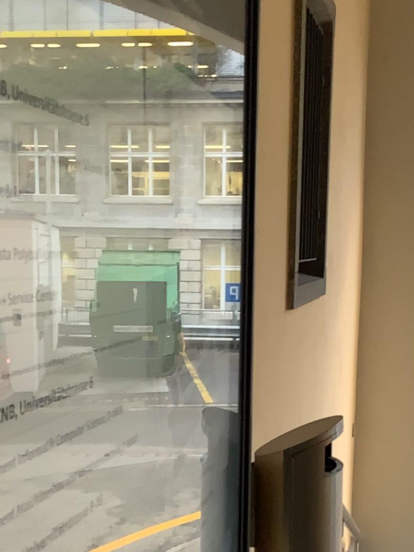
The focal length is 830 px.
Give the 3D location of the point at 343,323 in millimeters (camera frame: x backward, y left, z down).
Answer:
(-3007, -496, 172)

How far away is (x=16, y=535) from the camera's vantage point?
2.25 feet

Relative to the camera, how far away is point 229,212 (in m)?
1.33

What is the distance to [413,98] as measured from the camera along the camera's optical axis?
3.94 m

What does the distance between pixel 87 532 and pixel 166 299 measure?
0.33m

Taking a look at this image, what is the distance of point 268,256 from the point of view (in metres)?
1.87

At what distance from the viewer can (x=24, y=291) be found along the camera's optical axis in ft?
2.30

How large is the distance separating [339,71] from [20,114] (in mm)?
2133

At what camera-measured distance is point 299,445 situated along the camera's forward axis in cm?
160

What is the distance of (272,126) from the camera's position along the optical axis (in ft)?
6.11

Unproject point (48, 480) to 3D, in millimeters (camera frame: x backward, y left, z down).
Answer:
(-745, 142, 183)

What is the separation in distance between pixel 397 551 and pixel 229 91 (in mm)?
3281

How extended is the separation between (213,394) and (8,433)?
2.14ft

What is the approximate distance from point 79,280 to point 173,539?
48 cm

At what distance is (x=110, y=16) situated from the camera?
2.96ft

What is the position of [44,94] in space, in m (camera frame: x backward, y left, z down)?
(-0.74, 0.14, -0.16)

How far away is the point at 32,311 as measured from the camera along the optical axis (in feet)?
2.35
